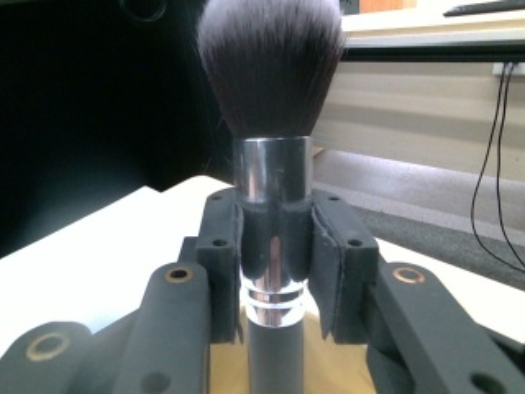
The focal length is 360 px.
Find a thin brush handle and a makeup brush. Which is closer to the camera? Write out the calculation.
Thin brush handle: at (276, 343), depth ≈ 8.8 cm
Makeup brush: at (268, 40), depth ≈ 6.4 cm
Compare the depths: 6.4 < 8.8
Closer to the camera: makeup brush
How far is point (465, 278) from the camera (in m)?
0.33
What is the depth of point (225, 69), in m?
0.07
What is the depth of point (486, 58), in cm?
74.5
